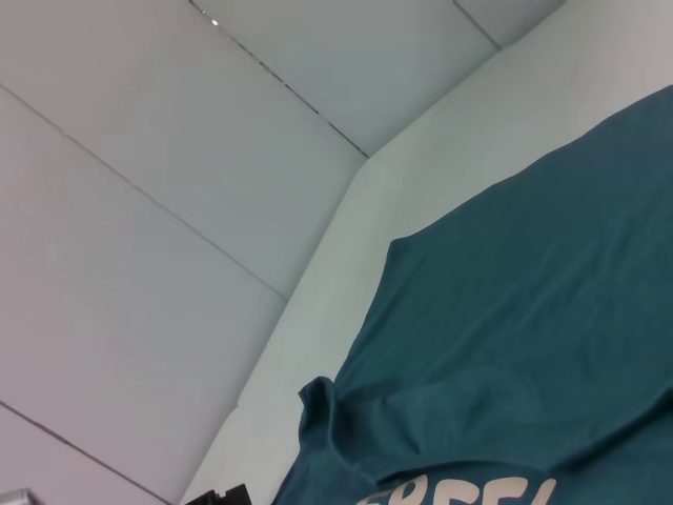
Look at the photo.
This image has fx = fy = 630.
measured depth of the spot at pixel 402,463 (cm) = 49.6
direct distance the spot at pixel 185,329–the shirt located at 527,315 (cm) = 62.7
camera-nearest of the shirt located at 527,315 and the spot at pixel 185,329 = shirt located at 527,315
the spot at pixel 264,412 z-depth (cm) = 84.7
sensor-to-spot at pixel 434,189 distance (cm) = 86.2
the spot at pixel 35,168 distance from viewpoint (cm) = 94.5
